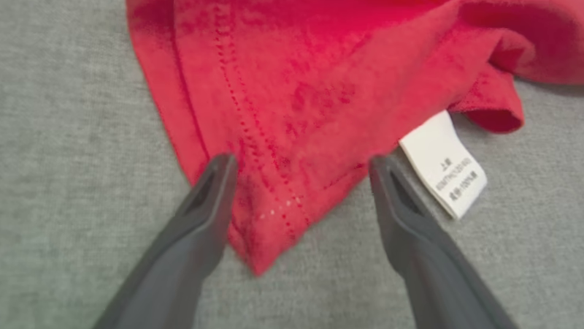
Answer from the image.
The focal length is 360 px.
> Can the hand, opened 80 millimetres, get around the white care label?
Yes
